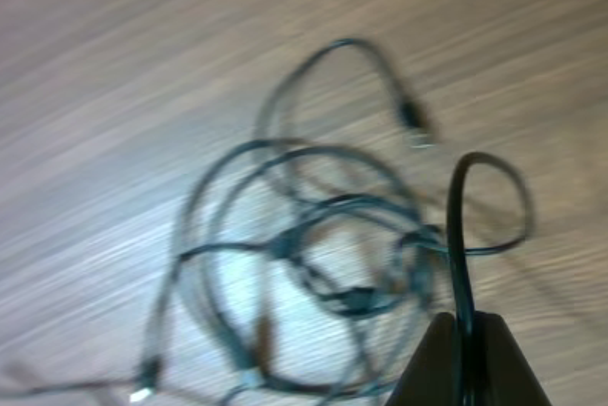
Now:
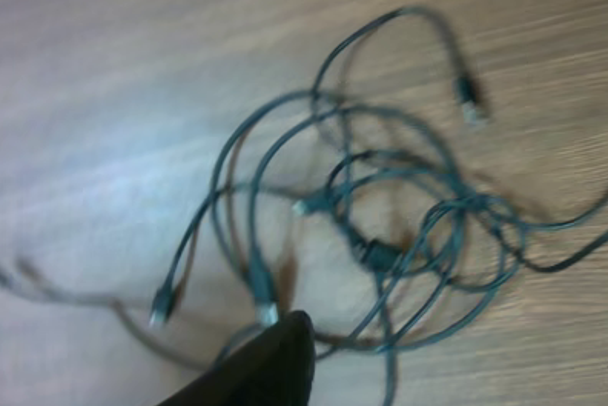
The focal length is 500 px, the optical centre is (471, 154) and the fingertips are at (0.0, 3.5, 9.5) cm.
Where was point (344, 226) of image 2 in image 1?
[307, 272]
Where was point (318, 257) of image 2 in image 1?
[290, 308]
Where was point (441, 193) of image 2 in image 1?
[399, 223]
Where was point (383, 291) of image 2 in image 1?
[360, 333]
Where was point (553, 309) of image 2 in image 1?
[532, 326]
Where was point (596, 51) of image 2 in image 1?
[535, 52]
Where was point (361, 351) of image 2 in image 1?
[349, 396]
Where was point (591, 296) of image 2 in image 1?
[568, 306]
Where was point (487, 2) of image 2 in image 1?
[417, 21]
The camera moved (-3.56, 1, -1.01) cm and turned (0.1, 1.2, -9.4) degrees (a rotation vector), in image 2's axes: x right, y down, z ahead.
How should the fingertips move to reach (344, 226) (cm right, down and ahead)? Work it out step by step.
In image 1: (307, 272)
Lens distortion: small
Without the rotation = (307, 272) rotated by (-0.1, -1.2, 9.4) degrees = (278, 244)
Parallax in x = 278 - 344 = -66 px
Pixels from centre = 278 - 471 = -193 px
Depth = (focal length · move right - pixels from centre · move ahead) / parallax = (500 · (-3.56) - (-193) · (-1.01)) / (-66) = (-1780 - 194.93) / (-66) = -1974.93 / (-66) = 29.9 cm
Right of the camera = (x - centre x) · depth / focal length = (344 - 471) · 29.9 / 500 = -7.6 cm
Down from the camera = (y - centre y) · depth / focal length = (226 - 154) · 29.9 / 500 = 4.3 cm
From the fingertips = (right, down, depth) - fingertips = (-7.6, 4.3, 29.9) - (0.0, 3.5, 9.5) = (-7.6, 0.8, 20.4) cm
Would the fingertips close on that exact spot? no
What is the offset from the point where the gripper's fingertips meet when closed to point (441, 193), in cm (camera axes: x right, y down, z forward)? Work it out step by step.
In image 1: (399, 223)
Lens distortion: small
Without the rotation = (399, 223) rotated by (-0.1, -1.2, 9.4) degrees = (378, 211)
Parallax in x = 378 - 441 = -63 px
Pixels from centre = 378 - 471 = -93 px
Depth = (focal length · move right - pixels from centre · move ahead) / parallax = (500 · (-3.56) - (-93) · (-1.01)) / (-63) = (-1780 - 93.93) / (-63) = -1873.93 / (-63) = 29.7 cm
Right of the camera = (x - centre x) · depth / focal length = (441 - 471) · 29.7 / 500 = -1.8 cm
Down from the camera = (y - centre y) · depth / focal length = (193 - 154) · 29.7 / 500 = 2.3 cm
From the fingertips = (right, down, depth) - fingertips = (-1.8, 2.3, 29.7) - (0.0, 3.5, 9.5) = (-1.8, -1.2, 20.2) cm
Would the fingertips close on that exact spot? no
